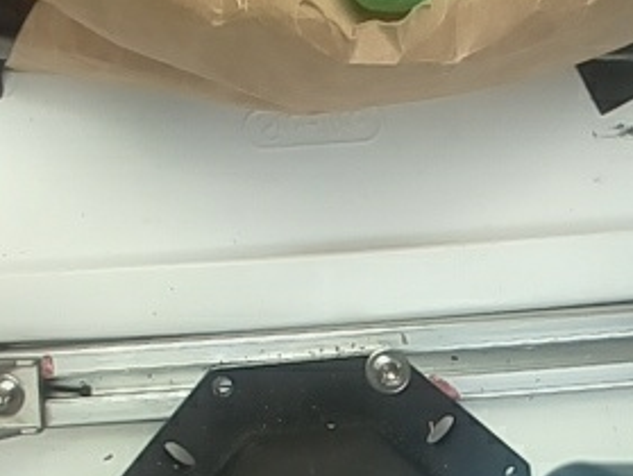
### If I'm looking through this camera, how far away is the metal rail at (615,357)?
About 29.7cm.

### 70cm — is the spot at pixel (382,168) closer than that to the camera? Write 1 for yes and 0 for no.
1

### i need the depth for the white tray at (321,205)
About 28.9cm.

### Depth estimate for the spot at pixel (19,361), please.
About 27.6cm.

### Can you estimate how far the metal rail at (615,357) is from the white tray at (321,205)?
About 12.7cm.

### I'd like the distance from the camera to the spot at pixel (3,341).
About 28.1cm.

